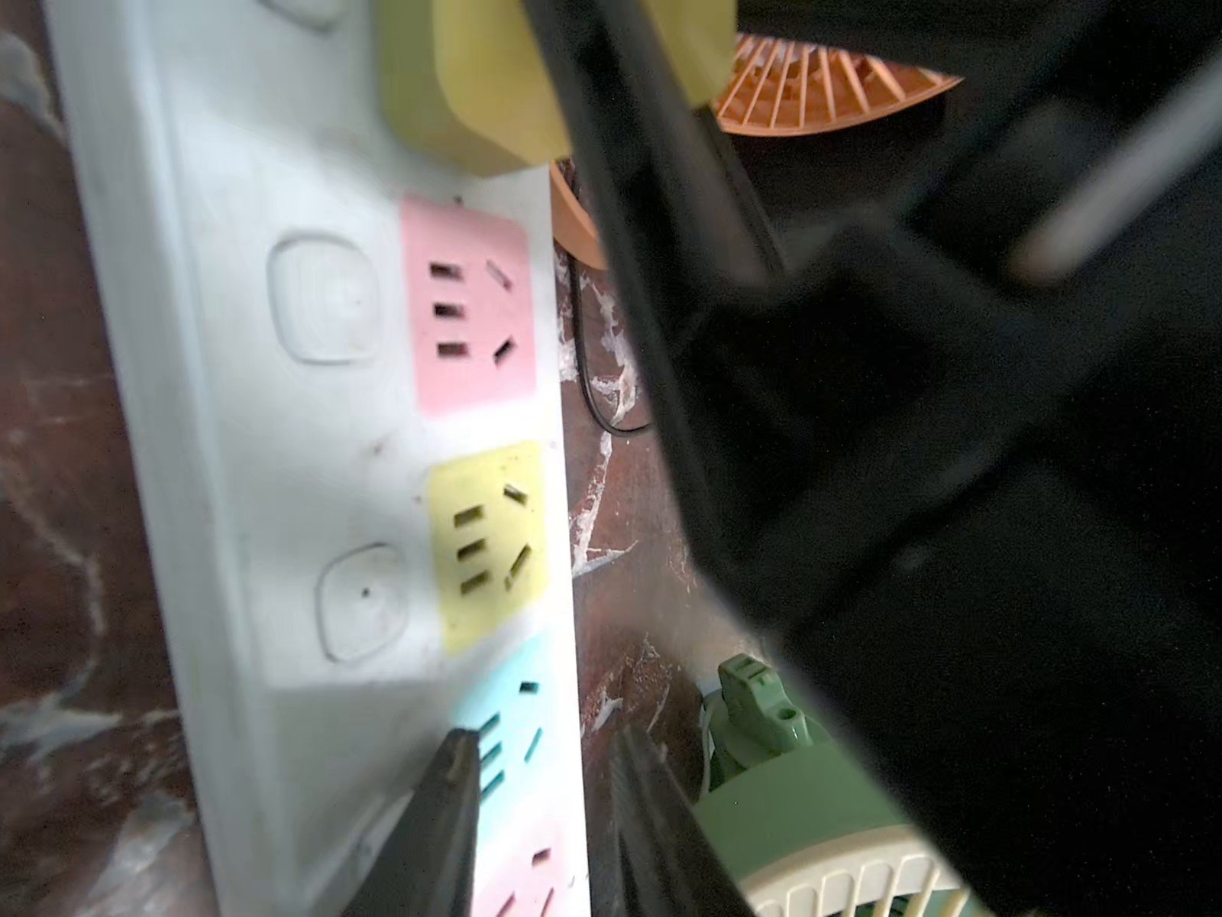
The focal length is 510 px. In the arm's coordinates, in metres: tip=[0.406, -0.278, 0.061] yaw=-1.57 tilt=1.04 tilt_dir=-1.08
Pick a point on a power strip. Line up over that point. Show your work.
Power strip: at (343, 638)
Spot straight below the gripper: (482, 722)
Error right in the picture ≈ -0.031 m
Error up in the picture ≈ 0.027 m
Picture right, in the arm's axes = (cos(yaw), sin(yaw)) = (cos(-1.57), sin(-1.57)) = (0.001, -1.000)
Picture up, in the arm's axes = (-sin(yaw), cos(yaw)) = (1.000, 0.001)
Move = error right × picture right + error up × picture up = -0.031 × (0.001, -1.000) + 0.027 × (1.000, 0.001) = (0.027, 0.031) m
New position = tip + move = (0.406, -0.278) + (0.027, 0.031) = (0.433, -0.247) m
Length of the move = √(0.027² + 0.031²) = 0.041 m
Lined up before the move (within 0.02 m)? 0.041 ≥ 0.02, so no
